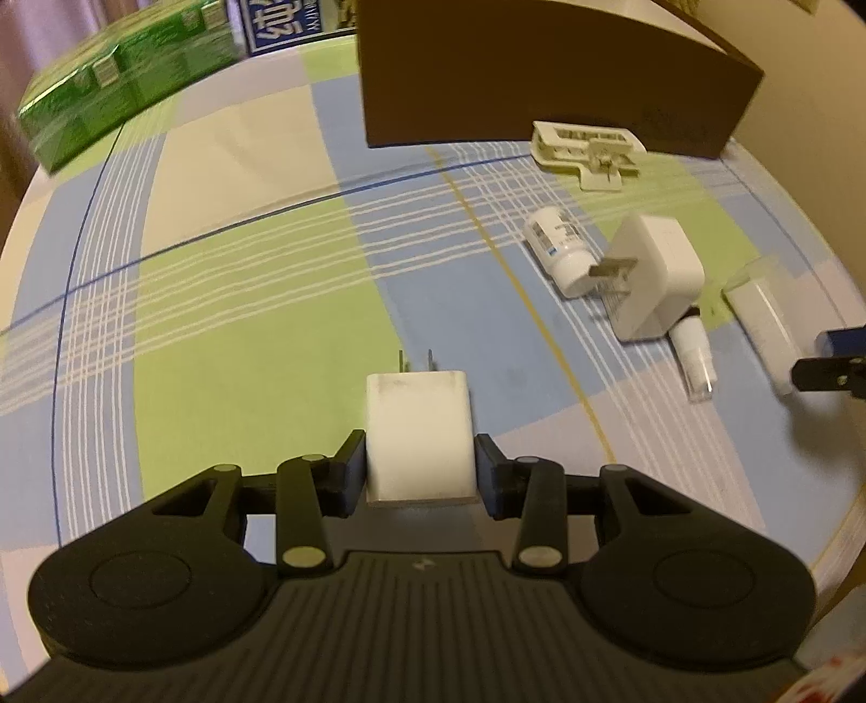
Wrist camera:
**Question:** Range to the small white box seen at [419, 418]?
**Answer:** Approximately 13.3 cm.

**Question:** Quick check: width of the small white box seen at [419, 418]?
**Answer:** Somewhere near 3.5 cm.

